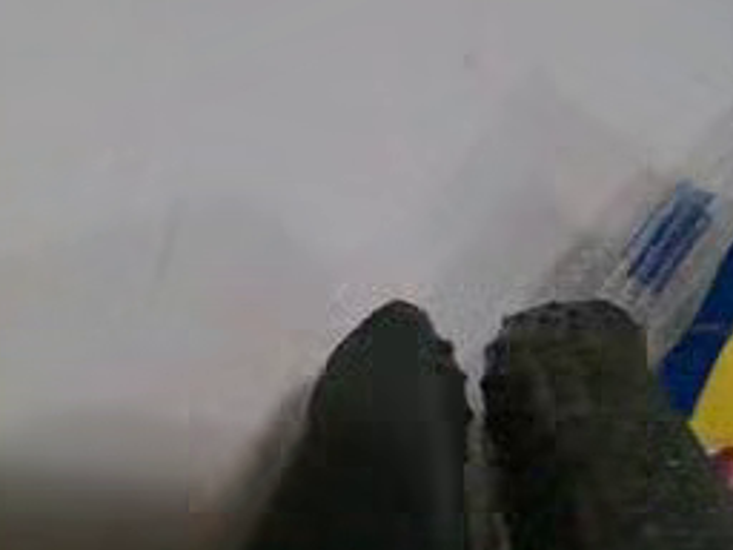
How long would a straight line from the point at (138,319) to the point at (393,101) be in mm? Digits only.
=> 65
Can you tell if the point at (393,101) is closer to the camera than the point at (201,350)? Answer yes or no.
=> no
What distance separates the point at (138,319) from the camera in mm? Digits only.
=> 125
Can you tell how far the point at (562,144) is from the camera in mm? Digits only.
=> 185
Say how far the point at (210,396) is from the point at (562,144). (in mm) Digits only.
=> 86
